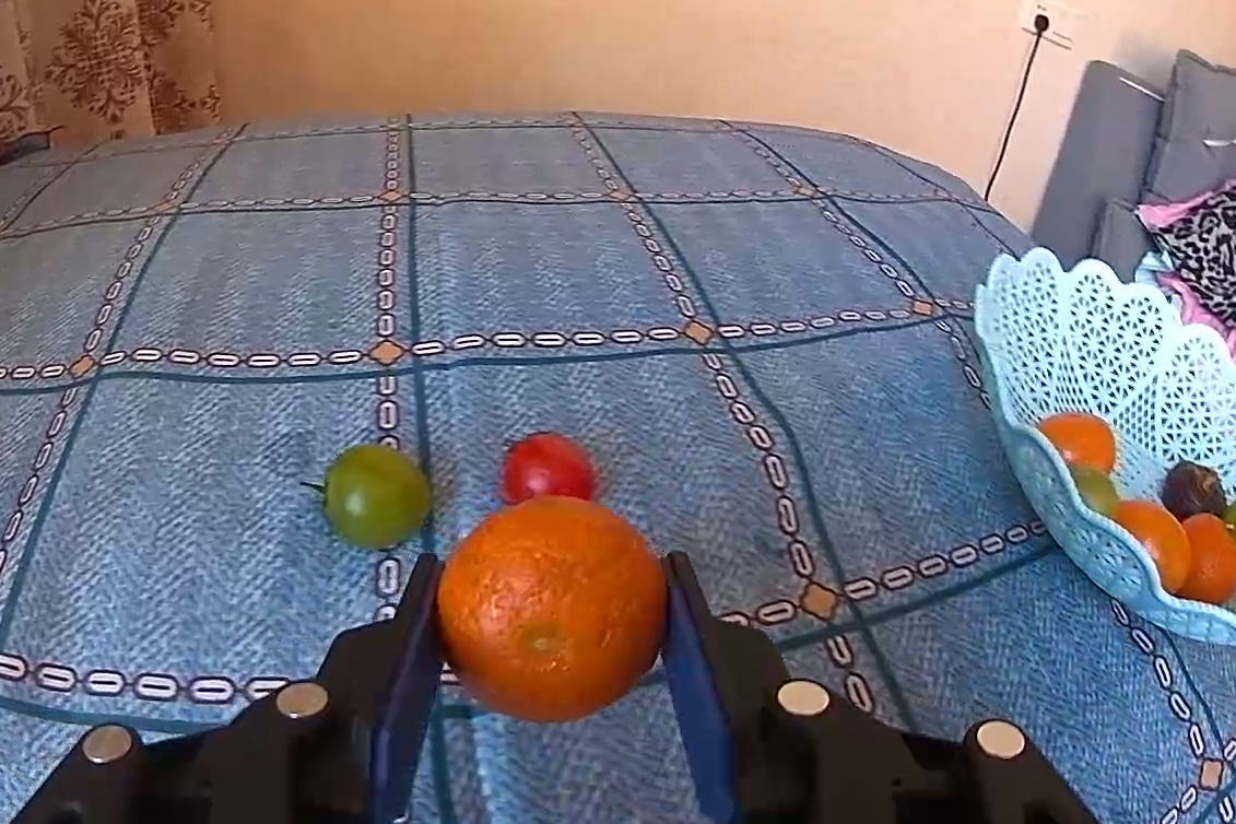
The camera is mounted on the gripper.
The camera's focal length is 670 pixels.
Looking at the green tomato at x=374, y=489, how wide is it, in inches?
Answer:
1.2
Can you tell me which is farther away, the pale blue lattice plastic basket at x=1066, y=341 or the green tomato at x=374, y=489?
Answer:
pale blue lattice plastic basket
